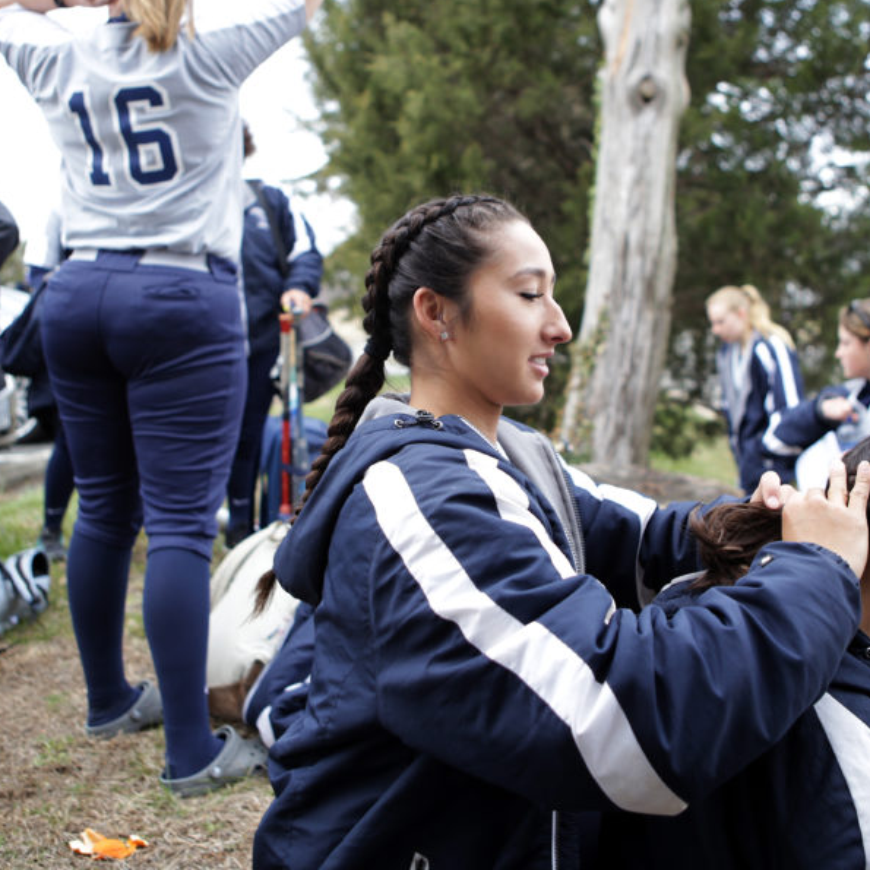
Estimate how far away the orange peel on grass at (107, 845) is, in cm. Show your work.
Edge pixels: (71, 840), (137, 850)
Physical size ≈ 15.3 cm
Apparent size = √((137 - 71)² + (850 - 840)²) = 67 px
Focal length ≈ 970 px
Depth = focal length × physical size / apparent size = 970 × 15.3 / 67 = 221.5 cm
